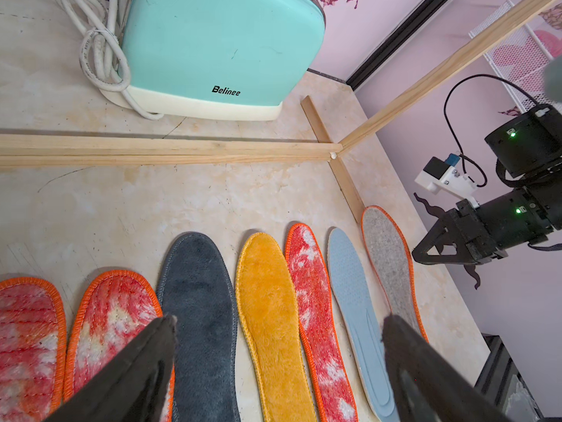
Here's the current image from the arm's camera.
> whats the distance to the mint-green toaster near (226, 26) from the gripper fingers
Use mm.
276 mm
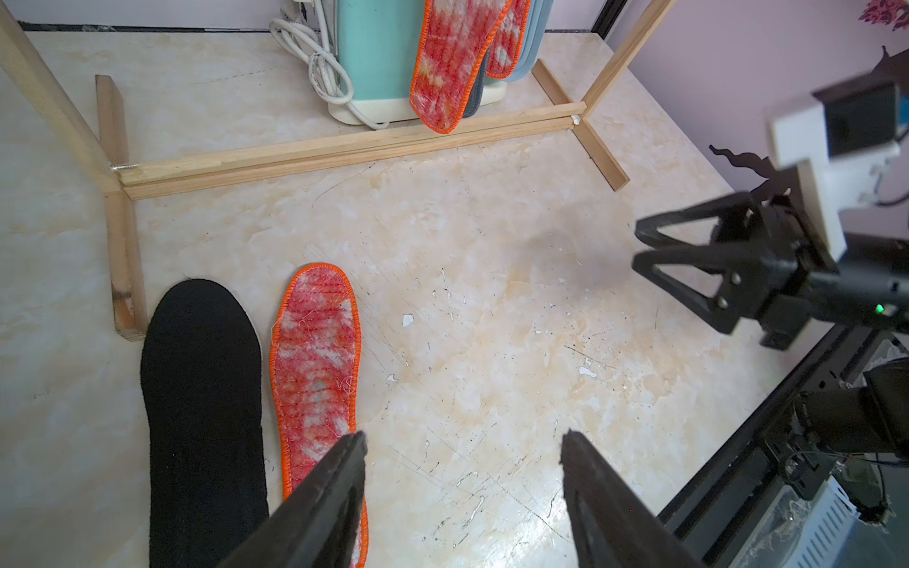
> whats the distance to the black insole near (200, 373) from the gripper fingers
Use mm.
257 mm
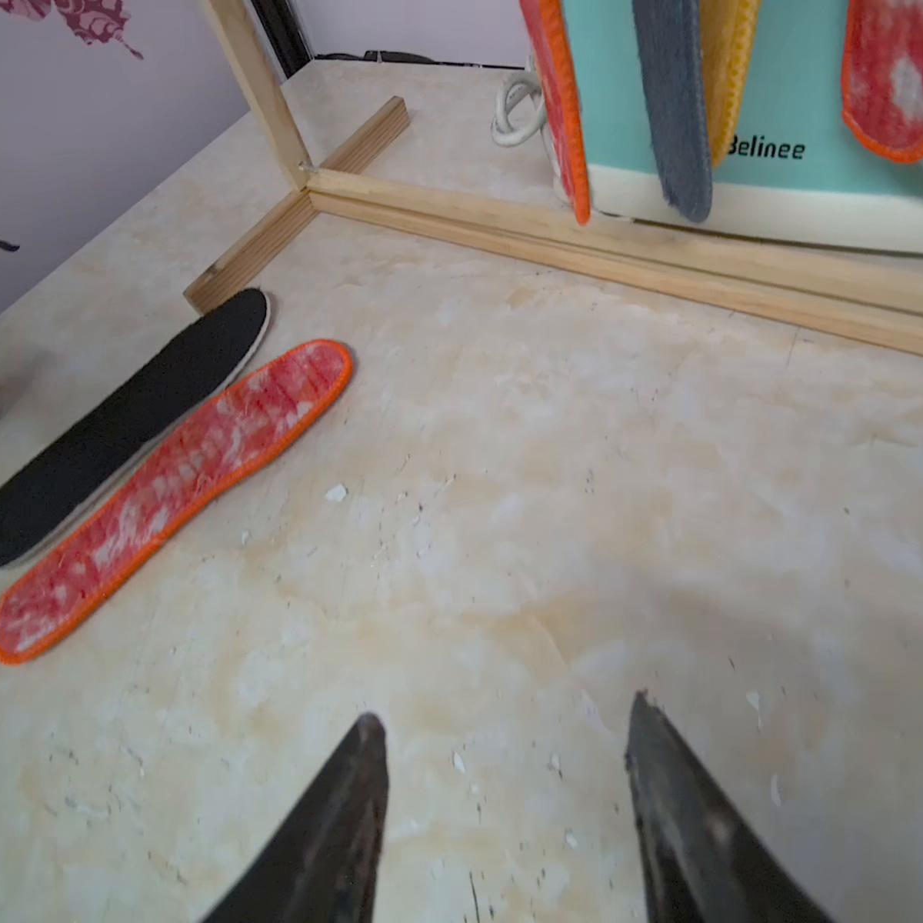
> whats the distance to the orange-edged insole near (260, 414) from the gripper fingers
Use mm.
289 mm
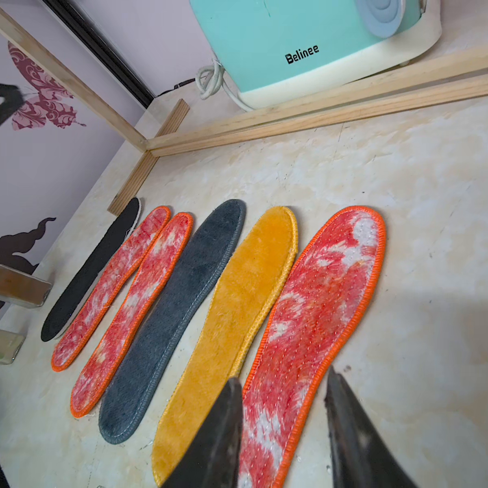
> whats the distance to the mint-green toaster near (291, 48) from the gripper fingers
Use mm.
349 mm
